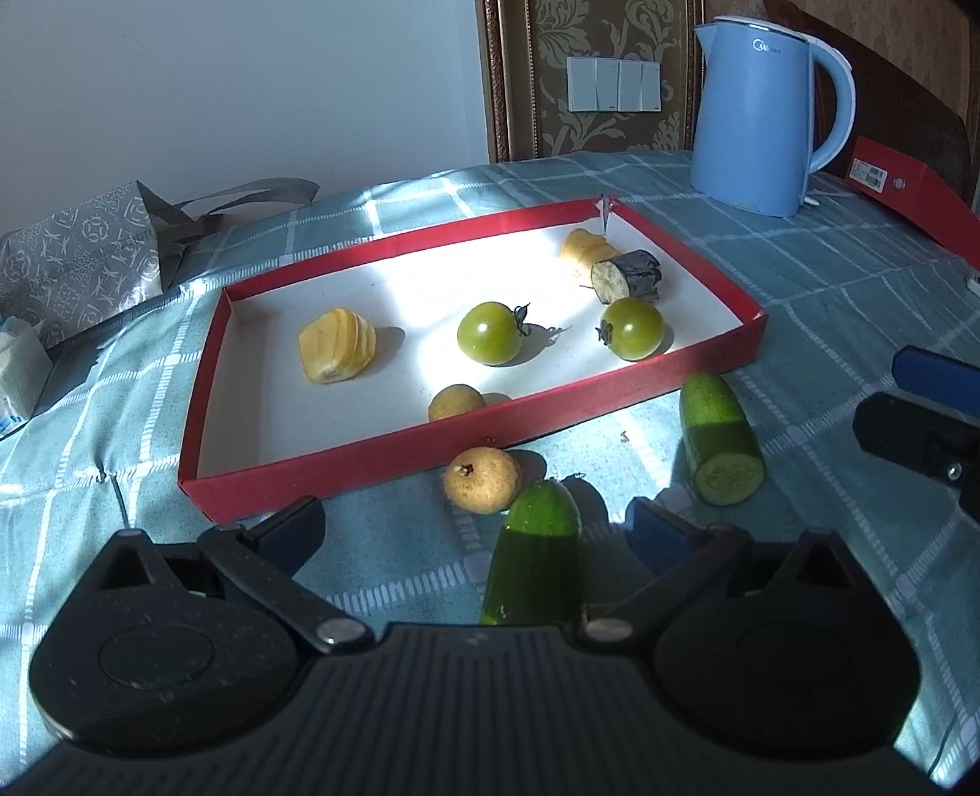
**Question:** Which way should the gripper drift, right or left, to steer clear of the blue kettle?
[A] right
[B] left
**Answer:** [B]

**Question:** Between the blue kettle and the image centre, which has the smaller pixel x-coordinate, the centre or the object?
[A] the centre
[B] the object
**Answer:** [A]

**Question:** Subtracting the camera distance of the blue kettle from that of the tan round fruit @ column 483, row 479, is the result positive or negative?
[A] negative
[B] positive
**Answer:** [A]

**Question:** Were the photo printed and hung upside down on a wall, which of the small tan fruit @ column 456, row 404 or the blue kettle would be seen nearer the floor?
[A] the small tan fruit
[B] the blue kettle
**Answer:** [B]

